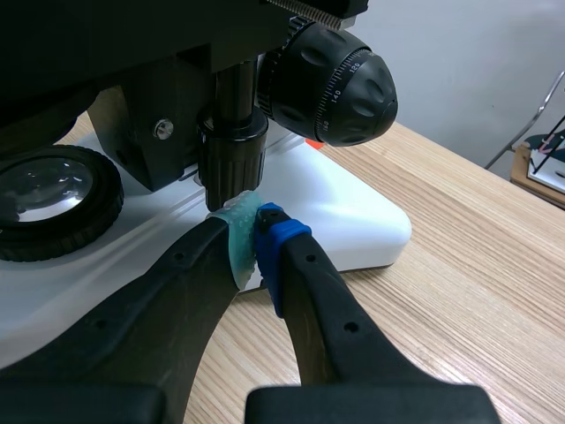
Prompt: The spot at (x=282, y=62): less than 20 centimeters from camera?
Response: yes

Prompt: If I drew a straight line from the spot at (x=108, y=264) to the small black knob stem seen at (x=230, y=160), how long would it be? Answer in cm. Leave out the unit.
Response: 8

Prompt: Between the spot at (x=177, y=25) and the spot at (x=16, y=197), what's the distance? Answer in cm. Leave out the unit.
Response: 12

Prompt: Quick one: the small black knob stem seen at (x=230, y=160) nearer the lens than the spot at (x=108, y=264)?
Response: yes

Prompt: Would the spot at (x=177, y=25) be farther from the viewpoint than the spot at (x=314, y=122)?
Response: no

Prompt: What's the depth of the spot at (x=79, y=94) in this frame? Answer in cm. Leave out the unit.
Response: 8

Prompt: Is the spot at (x=169, y=242) less than 8 centimeters from the camera?
Response: no

